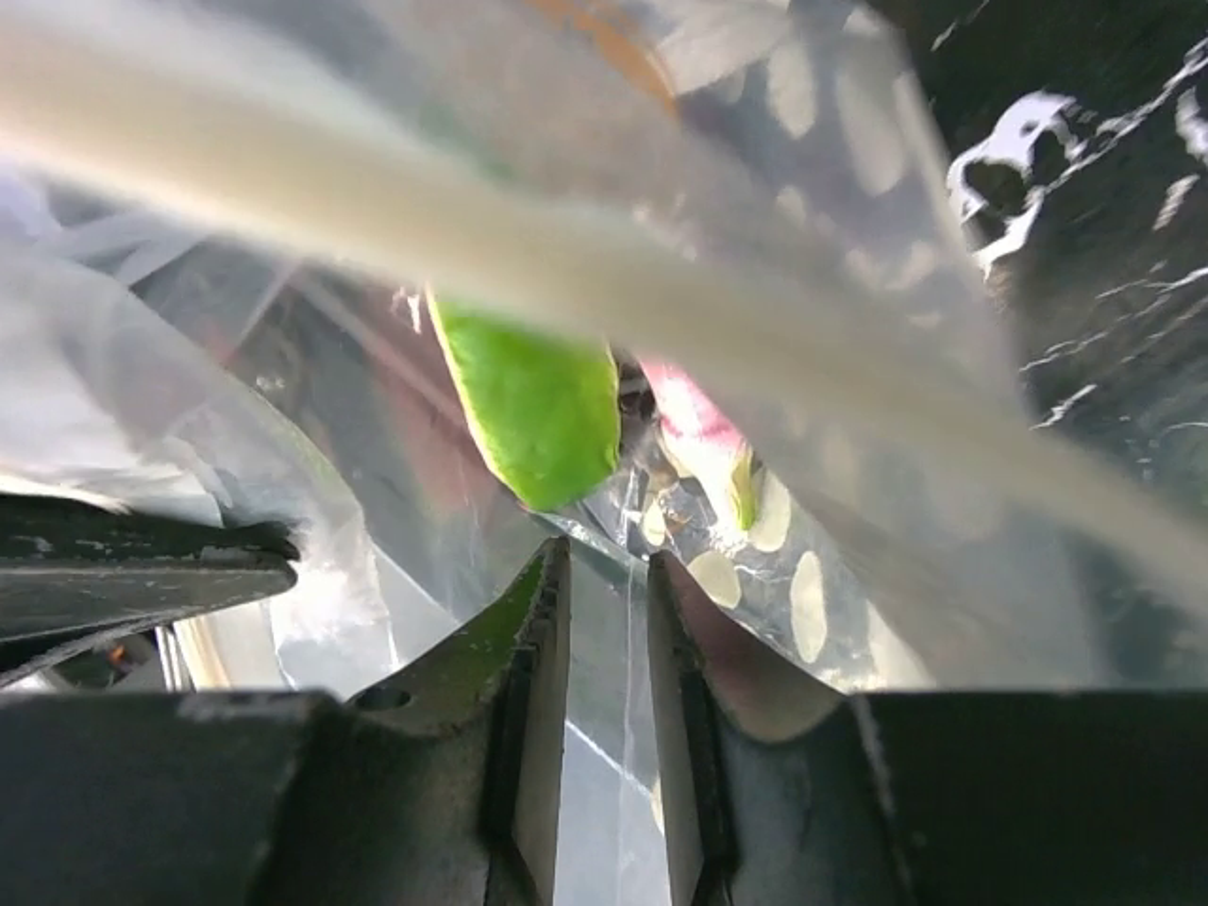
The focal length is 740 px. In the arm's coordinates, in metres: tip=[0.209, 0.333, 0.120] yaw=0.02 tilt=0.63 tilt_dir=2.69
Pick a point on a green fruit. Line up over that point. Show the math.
Green fruit: pixel (538, 395)
Going straight down, the gripper lands at: (794, 360)
Offset right in the picture ≈ -0.055 m
Offset up in the picture ≈ -0.003 m
Picture right, in the arm's axes = (cos(yaw), sin(yaw)) = (cos(0.02), sin(0.02)) = (1.000, 0.020)
Picture up, in the arm's axes = (-sin(yaw), cos(yaw)) = (-0.020, 1.000)
Move = offset right * picture right + offset up * picture up = -0.055 * (1.000, 0.020) + (-0.003) * (-0.020, 1.000) = (-0.055, -0.004) m
New position = tip + move = (0.209, 0.333) + (-0.055, -0.004) = (0.154, 0.329) m
Distance to move = sqrt((-0.055)^2 + (-0.004)^2) = 0.055 m
Lined up before moving (within 0.02 m)? 0.055 >= 0.02, so no
